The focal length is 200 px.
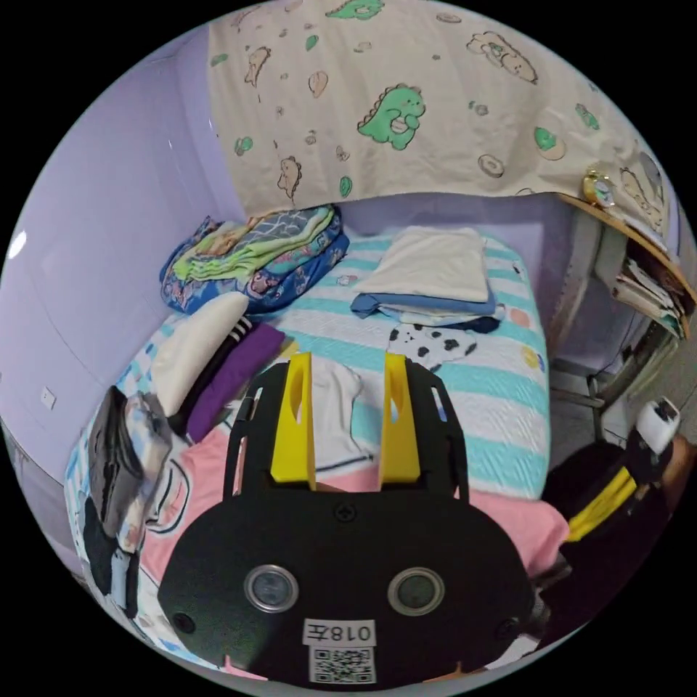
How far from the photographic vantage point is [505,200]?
19.80 inches

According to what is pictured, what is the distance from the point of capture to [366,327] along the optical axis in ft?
1.865

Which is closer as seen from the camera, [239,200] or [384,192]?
[384,192]

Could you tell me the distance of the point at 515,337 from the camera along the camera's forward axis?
0.417 m

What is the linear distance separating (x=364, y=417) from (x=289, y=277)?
56.0 cm

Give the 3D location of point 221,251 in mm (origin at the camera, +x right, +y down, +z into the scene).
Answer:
(-606, -480, 758)

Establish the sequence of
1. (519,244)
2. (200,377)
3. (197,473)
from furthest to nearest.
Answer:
(519,244), (200,377), (197,473)

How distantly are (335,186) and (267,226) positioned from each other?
1.133ft

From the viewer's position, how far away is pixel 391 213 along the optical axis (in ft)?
2.563

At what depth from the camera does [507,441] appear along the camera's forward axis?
0.945 feet

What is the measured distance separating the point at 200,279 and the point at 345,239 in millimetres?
744

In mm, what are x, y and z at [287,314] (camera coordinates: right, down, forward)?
(-233, -147, 696)

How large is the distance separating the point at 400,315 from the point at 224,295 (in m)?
0.497

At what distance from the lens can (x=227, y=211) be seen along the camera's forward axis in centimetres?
106.2

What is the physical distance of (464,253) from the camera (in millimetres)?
515

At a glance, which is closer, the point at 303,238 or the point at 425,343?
the point at 425,343

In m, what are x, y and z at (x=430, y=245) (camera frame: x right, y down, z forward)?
(0.253, -0.352, 0.573)

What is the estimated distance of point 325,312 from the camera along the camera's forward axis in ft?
2.146

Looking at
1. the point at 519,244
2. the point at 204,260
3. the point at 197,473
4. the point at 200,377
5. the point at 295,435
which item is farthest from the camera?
the point at 204,260

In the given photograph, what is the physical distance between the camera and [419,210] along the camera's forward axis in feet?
2.363

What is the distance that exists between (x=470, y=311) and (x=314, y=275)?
0.595 meters

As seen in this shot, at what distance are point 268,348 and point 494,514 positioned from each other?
24.44 inches

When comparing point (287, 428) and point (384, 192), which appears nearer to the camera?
point (287, 428)
